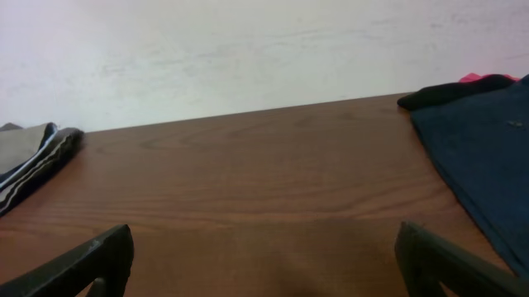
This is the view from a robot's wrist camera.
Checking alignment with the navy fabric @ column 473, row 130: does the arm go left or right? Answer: right
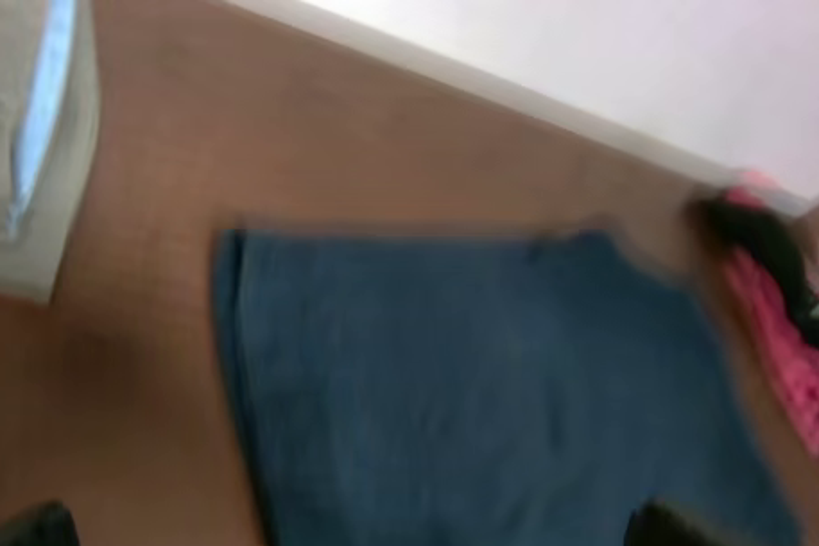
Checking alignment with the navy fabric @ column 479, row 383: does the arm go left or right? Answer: right
